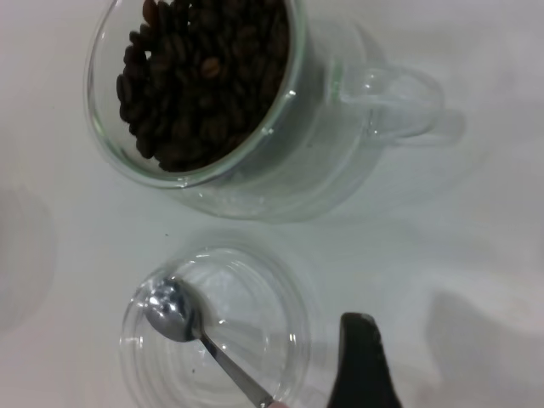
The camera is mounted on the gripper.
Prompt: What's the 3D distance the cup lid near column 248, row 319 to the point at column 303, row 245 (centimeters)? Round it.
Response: 4

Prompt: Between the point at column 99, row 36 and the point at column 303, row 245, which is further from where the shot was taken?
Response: point at column 303, row 245

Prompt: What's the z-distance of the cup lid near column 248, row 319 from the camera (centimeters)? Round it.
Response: 24

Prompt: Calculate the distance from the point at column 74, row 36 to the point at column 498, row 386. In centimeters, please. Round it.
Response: 29

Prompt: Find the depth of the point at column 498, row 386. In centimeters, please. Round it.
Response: 19

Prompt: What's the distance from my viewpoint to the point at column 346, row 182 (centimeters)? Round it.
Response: 22

